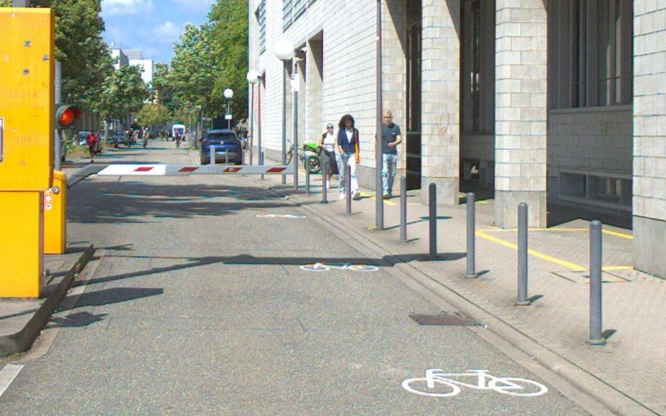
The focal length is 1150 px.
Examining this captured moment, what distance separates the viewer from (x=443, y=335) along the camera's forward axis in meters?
8.84

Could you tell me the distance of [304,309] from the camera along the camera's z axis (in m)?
9.91

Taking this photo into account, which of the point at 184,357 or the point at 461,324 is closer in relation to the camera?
the point at 184,357

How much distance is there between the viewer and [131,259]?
13.2m

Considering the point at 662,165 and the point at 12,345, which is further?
the point at 662,165

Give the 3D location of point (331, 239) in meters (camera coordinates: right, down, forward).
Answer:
(-0.03, 0.42, 16.16)

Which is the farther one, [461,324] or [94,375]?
[461,324]

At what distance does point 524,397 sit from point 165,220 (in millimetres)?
12209

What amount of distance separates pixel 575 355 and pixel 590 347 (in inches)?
12.9

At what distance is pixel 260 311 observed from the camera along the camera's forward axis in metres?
9.75

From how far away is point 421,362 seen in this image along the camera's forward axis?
7.72 meters

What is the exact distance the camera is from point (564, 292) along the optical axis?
1074 cm

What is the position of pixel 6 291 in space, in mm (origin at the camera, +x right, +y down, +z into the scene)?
(-2606, 634, 9074)

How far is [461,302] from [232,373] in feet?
12.1

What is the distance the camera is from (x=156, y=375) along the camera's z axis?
7161mm

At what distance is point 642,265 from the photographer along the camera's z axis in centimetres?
1228

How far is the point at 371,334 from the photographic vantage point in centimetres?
882

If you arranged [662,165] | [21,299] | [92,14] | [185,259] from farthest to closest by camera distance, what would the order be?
1. [92,14]
2. [185,259]
3. [662,165]
4. [21,299]

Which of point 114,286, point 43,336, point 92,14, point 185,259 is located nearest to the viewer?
point 43,336

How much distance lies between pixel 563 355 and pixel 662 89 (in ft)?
15.2

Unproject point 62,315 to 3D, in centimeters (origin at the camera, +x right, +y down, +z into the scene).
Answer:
(-217, 83, 919)

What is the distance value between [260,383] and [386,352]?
1334 mm

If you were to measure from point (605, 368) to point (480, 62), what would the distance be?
2160cm
